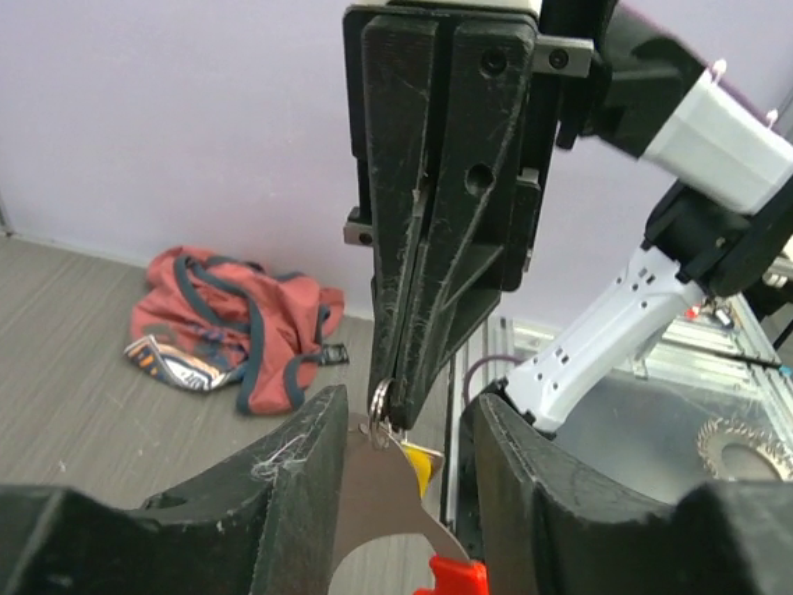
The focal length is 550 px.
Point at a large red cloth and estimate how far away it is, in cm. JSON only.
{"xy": [216, 323], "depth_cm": 68.3}
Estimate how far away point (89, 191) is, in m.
0.78
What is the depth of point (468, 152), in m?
0.17
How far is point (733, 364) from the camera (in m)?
0.93
